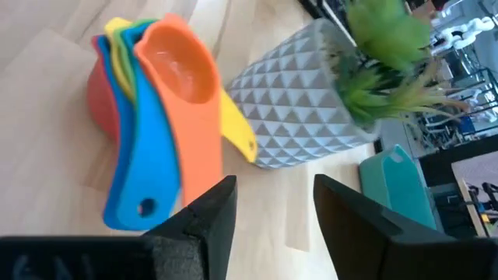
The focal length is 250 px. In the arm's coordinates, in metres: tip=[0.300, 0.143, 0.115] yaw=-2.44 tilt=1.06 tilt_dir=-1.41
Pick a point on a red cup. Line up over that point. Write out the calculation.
Red cup: pixel (99, 98)
Spot straight below the gripper: (155, 221)
Offset right in the image ~ -0.063 m
Offset up in the image ~ 0.066 m
Image right, in the arm's axes = (cos(yaw), sin(yaw)) = (cos(-2.44), sin(-2.44)) = (-0.764, -0.645)
Image up, in the arm's axes = (-sin(yaw), cos(yaw)) = (0.645, -0.764)
Move = offset right * image right + offset up * image up = -0.063 * (-0.764, -0.645) + 0.066 * (0.645, -0.764) = (0.091, -0.010) m
Target = tip + move = (0.300, 0.143) + (0.091, -0.010) = (0.391, 0.133) m
Length of the move = sqrt(0.091**2 + (-0.010)**2) = 0.092 m
Already lined up (within 0.02 m)? 0.092 >= 0.02, so no
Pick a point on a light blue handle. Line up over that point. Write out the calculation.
Light blue handle: pixel (140, 168)
Spot straight below the gripper: (155, 221)
Offset right in the image ~ -0.040 m
Offset up in the image ~ 0.012 m
Image right, in the arm's axes = (cos(yaw), sin(yaw)) = (cos(-2.44), sin(-2.44)) = (-0.764, -0.645)
Image up, in the arm's axes = (-sin(yaw), cos(yaw)) = (0.645, -0.764)
Move = offset right * image right + offset up * image up = -0.040 * (-0.764, -0.645) + 0.012 * (0.645, -0.764) = (0.038, 0.017) m
Target = tip + move = (0.300, 0.143) + (0.038, 0.017) = (0.338, 0.160) m
Length of the move = sqrt(0.038**2 + 0.017**2) = 0.042 m
Already lined up (within 0.02 m)? 0.042 >= 0.02, so no
